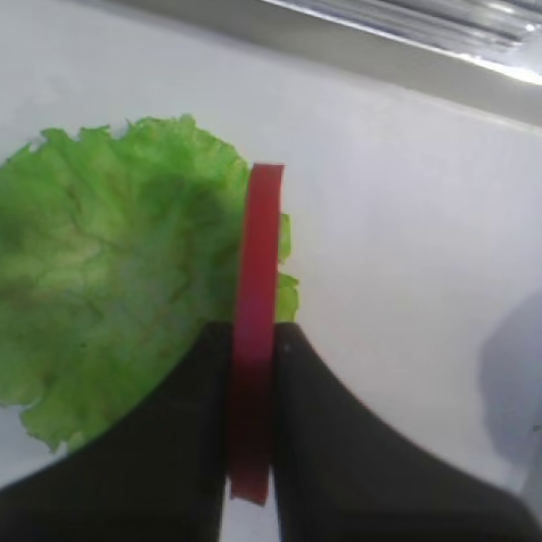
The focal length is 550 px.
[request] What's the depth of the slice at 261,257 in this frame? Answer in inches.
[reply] 4.2 inches
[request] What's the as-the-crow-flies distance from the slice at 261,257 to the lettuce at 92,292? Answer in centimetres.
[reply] 11.0 centimetres
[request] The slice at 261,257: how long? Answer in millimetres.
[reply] 70 millimetres
